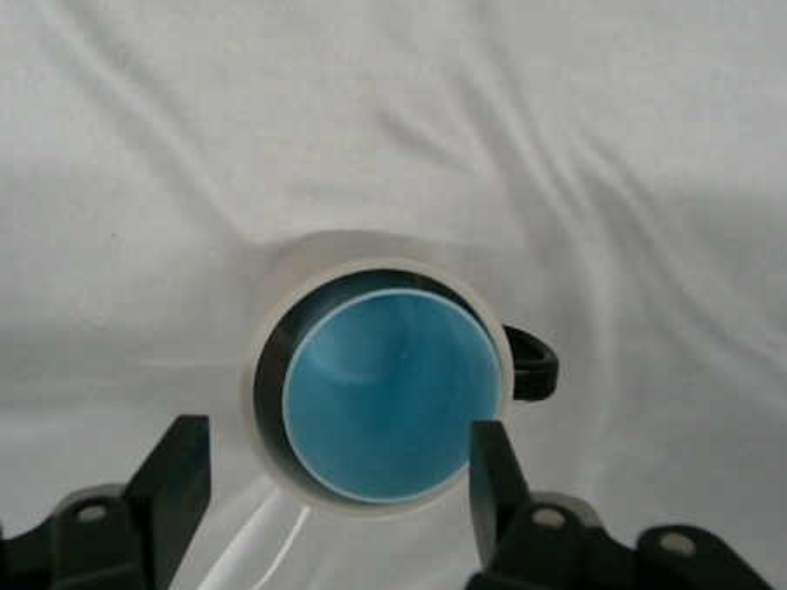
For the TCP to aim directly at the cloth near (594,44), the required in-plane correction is 11.1 cm right and 12.8 cm up.
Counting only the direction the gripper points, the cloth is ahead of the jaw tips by 16.6 cm.
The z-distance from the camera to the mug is 30.4 cm.
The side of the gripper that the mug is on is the right.
